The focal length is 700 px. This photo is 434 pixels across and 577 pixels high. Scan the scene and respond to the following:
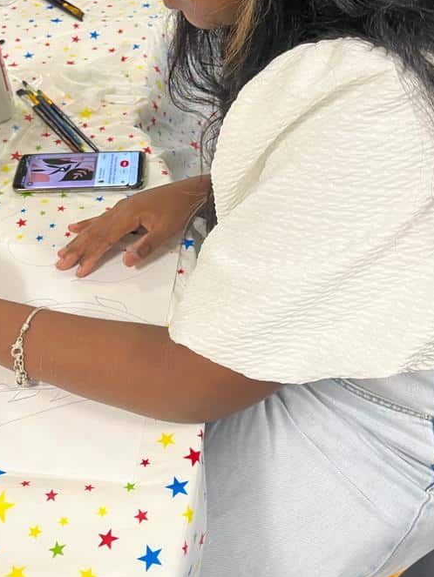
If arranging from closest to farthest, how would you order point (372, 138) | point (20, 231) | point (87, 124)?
point (372, 138)
point (20, 231)
point (87, 124)

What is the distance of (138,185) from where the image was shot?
0.86 meters

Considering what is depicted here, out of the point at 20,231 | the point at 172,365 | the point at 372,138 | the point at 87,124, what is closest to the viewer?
the point at 372,138

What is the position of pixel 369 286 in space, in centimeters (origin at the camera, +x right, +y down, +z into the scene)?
(12, 0, 55)

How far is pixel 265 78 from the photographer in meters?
0.55

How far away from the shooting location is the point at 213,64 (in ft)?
2.81

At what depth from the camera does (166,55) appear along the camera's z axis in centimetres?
107

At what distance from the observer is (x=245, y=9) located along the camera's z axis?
613mm

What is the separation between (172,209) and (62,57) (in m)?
0.41

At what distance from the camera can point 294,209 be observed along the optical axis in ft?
1.73

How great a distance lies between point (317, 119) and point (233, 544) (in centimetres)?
45

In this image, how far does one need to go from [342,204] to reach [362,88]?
3.5 inches

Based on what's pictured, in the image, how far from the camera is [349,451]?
2.51 feet

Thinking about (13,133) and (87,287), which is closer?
(87,287)

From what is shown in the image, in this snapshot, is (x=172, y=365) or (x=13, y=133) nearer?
(x=172, y=365)

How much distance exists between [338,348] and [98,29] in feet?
2.58

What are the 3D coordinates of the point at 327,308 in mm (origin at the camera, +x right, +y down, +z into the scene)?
(86, 15, 557)

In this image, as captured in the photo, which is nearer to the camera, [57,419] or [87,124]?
[57,419]

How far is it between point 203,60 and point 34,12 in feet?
1.49

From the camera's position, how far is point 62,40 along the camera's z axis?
1096 mm

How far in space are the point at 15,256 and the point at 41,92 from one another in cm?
32

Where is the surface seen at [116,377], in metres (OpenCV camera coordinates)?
(-0.09, 0.08, 0.64)

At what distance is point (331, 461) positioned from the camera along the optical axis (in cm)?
76
